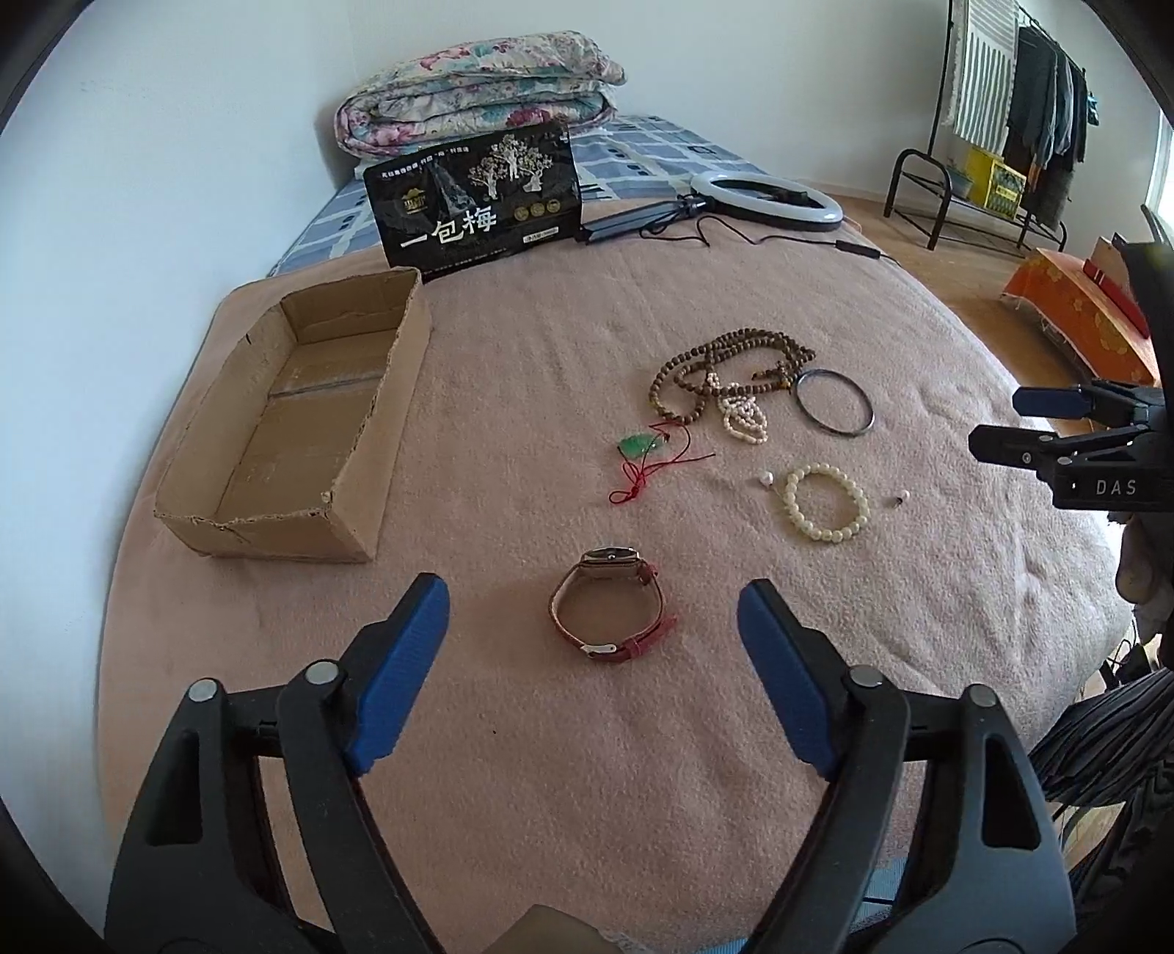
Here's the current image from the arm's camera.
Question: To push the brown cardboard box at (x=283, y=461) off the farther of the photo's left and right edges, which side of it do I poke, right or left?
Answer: Left.

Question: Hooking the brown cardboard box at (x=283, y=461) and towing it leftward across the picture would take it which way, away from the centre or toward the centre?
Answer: Away from the centre.

